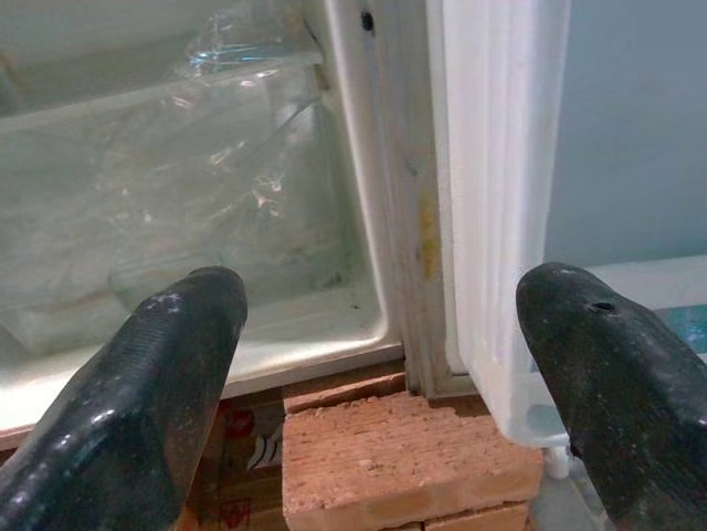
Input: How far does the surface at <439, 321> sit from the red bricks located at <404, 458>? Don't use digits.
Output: twelve centimetres
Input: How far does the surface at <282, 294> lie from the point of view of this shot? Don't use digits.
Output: forty-six centimetres
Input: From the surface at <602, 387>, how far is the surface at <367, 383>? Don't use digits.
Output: thirty-six centimetres
